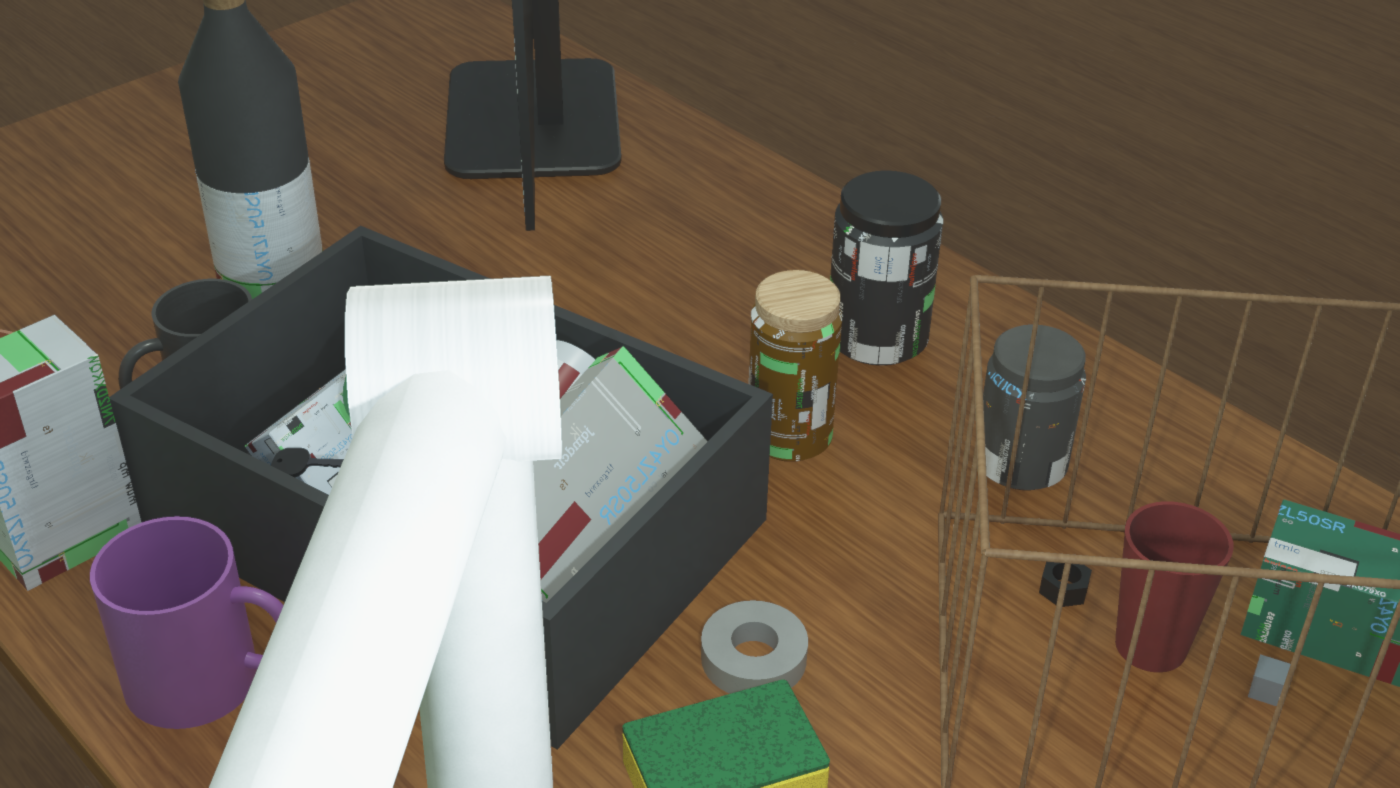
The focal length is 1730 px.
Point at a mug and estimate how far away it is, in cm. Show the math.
Pixel: (187, 641)
Edge pixels: (164, 517), (222, 716)
Size in pixels = √((222 − 164)² + (716 − 517)²) = 207 px
Real size ≈ 13.5 cm
Distance = focal length × real size / size in pixels = 1730 × 13.5 / 207 = 112.8 cm
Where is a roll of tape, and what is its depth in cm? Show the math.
Pixel: (753, 627)
Edge pixels: (701, 647), (807, 647)
Size in pixels = 807 − 701 = 106 px
Real size ≈ 7.1 cm
Distance = focal length × real size / size in pixels = 1730 × 7.1 / 106 = 115.9 cm
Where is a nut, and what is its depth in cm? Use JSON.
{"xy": [1073, 589], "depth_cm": 121.2}
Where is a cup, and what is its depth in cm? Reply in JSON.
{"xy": [1169, 590], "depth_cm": 111.6}
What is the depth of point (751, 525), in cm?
126.6
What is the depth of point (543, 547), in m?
1.119
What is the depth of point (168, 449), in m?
1.190
